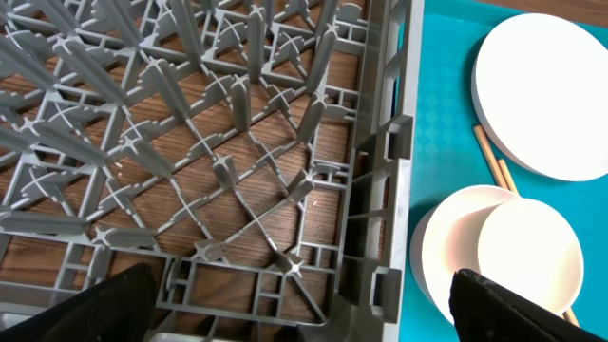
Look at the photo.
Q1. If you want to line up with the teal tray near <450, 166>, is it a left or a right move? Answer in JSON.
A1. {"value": "right"}

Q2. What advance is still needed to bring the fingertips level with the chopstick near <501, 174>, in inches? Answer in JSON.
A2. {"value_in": 8.0}

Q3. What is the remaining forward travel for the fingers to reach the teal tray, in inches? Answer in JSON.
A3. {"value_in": 8.1}

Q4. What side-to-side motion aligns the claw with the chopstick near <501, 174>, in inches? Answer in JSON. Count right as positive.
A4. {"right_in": 7.7}

